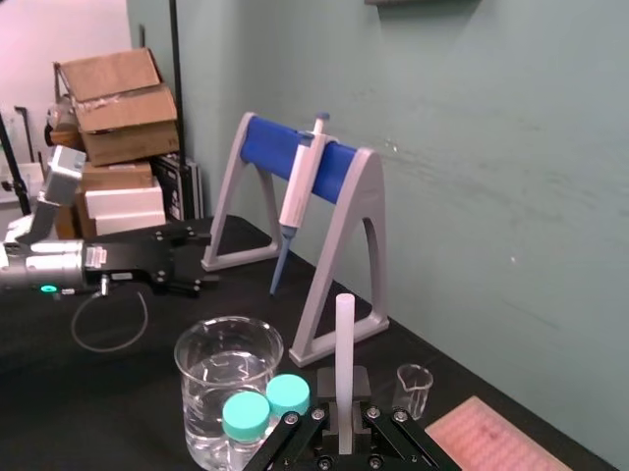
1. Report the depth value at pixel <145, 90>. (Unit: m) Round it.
Somewhere near 1.6 m.
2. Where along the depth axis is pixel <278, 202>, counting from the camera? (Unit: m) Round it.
That's 1.2 m.
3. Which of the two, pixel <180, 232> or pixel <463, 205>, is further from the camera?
Farther: pixel <463, 205>
